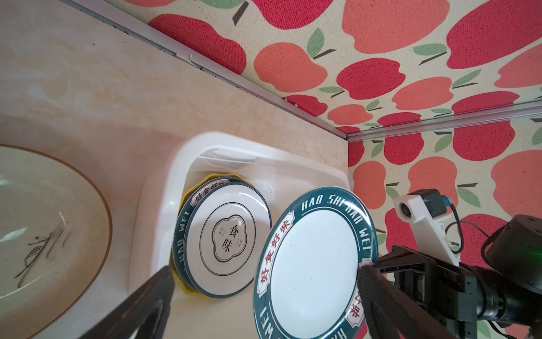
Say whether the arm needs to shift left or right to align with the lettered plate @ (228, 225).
left
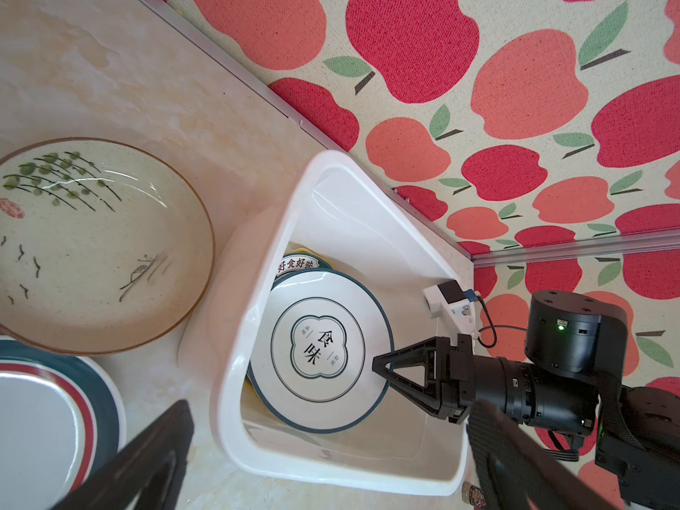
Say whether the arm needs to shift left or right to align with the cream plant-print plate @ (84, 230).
left
